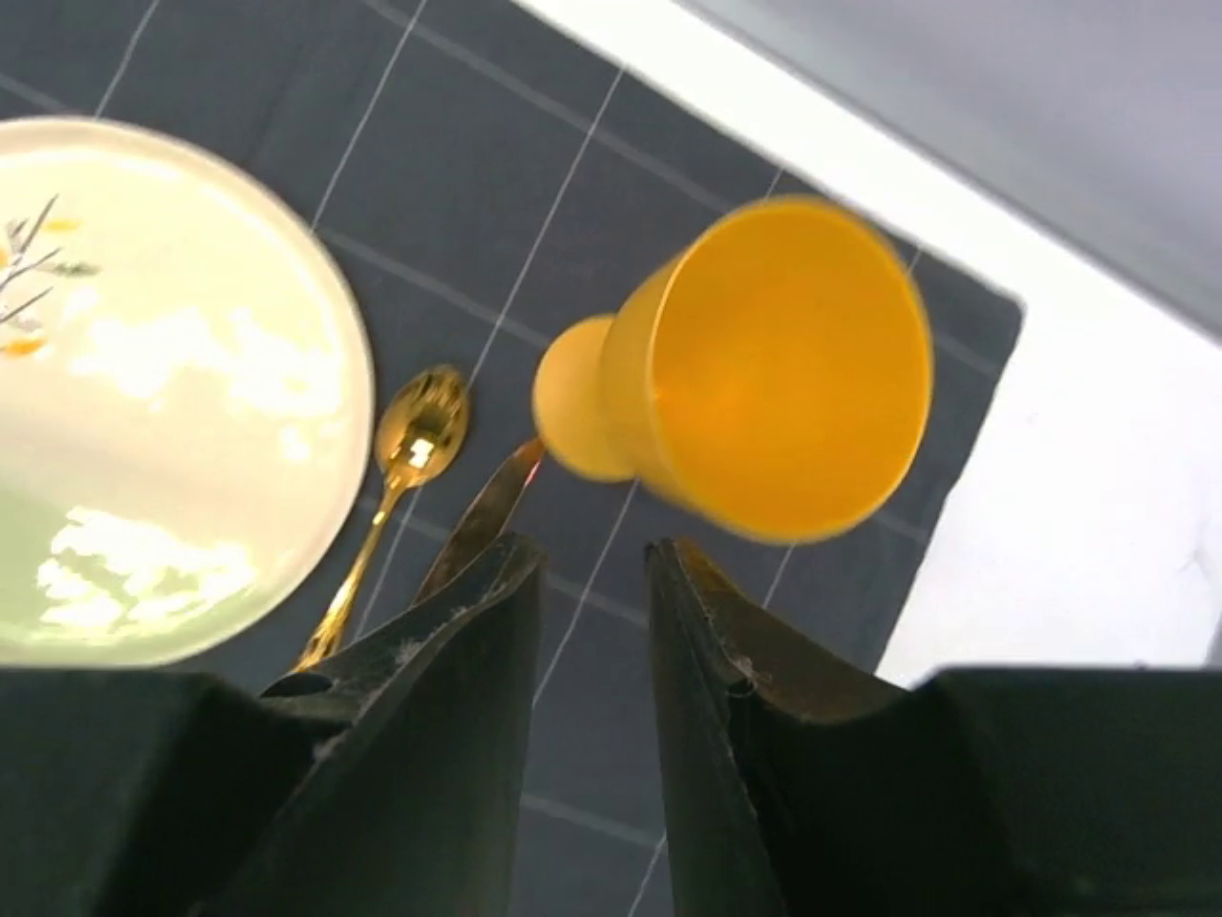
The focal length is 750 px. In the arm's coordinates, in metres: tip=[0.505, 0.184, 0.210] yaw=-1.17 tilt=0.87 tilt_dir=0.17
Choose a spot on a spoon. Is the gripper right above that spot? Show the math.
Spoon: at (422, 428)
Going straight down, the gripper lands at: (486, 481)
Gap right in the picture ≈ -0.028 m
Gap up in the picture ≈ 0.023 m
Picture right, in the arm's axes = (cos(yaw), sin(yaw)) = (cos(-1.17), sin(-1.17)) = (0.390, -0.921)
Picture up, in the arm's axes = (-sin(yaw), cos(yaw)) = (0.921, 0.390)
Move = gap right × picture right + gap up × picture up = -0.028 × (0.390, -0.921) + 0.023 × (0.921, 0.390) = (0.010, 0.035) m
Target = tip + move = (0.505, 0.184) + (0.010, 0.035) = (0.515, 0.219) m
Length of the move = √(0.010² + 0.035²) = 0.036 m
Lined up (within 0.02 m)? 0.036 ≥ 0.02, so no
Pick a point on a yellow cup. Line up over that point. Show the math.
Yellow cup: at (816, 363)
Going straight down, the gripper lands at: (486, 481)
Gap right in the picture ≈ 0.082 m
Gap up in the picture ≈ 0.042 m
Picture right, in the arm's axes = (cos(yaw), sin(yaw)) = (cos(-1.17), sin(-1.17)) = (0.390, -0.921)
Picture up, in the arm's axes = (-sin(yaw), cos(yaw)) = (0.921, 0.390)
Move = gap right × picture right + gap up × picture up = 0.082 × (0.390, -0.921) + 0.042 × (0.921, 0.390) = (0.071, -0.059) m
Target = tip + move = (0.505, 0.184) + (0.071, -0.059) = (0.576, 0.125) m
Length of the move = √(0.071² + (-0.059)²) = 0.092 m
Lined up before moving (within 0.02 m)? 0.092 ≥ 0.02, so no
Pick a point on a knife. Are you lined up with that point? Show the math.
Knife: at (489, 511)
Going straight down, the gripper lands at: (486, 481)
Gap right in the picture ≈ 0.002 m
Gap up in the picture ≈ -0.014 m
Picture right, in the arm's axes = (cos(yaw), sin(yaw)) = (cos(-1.17), sin(-1.17)) = (0.390, -0.921)
Picture up, in the arm's axes = (-sin(yaw), cos(yaw)) = (0.921, 0.390)
Move = gap right × picture right + gap up × picture up = 0.002 × (0.390, -0.921) + (-0.014) × (0.921, 0.390) = (-0.012, -0.007) m
Target = tip + move = (0.505, 0.184) + (-0.012, -0.007) = (0.493, 0.177) m
Length of the move = √((-0.012)² + (-0.007)²) = 0.014 m
Lined up (within 0.02 m)? 0.014 < 0.02, so yes
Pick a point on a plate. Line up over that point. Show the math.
Plate: at (188, 371)
Going straight down, the gripper lands at: (486, 481)
Gap right in the picture ≈ -0.118 m
Gap up in the picture ≈ 0.046 m
Picture right, in the arm's axes = (cos(yaw), sin(yaw)) = (cos(-1.17), sin(-1.17)) = (0.390, -0.921)
Picture up, in the arm's axes = (-sin(yaw), cos(yaw)) = (0.921, 0.390)
Move = gap right × picture right + gap up × picture up = -0.118 × (0.390, -0.921) + 0.046 × (0.921, 0.390) = (-0.004, 0.127) m
Target = tip + move = (0.505, 0.184) + (-0.004, 0.127) = (0.501, 0.311) m
Length of the move = √((-0.004)² + 0.127²) = 0.127 m
Lined up before moving (within 0.02 m)? 0.127 ≥ 0.02, so no
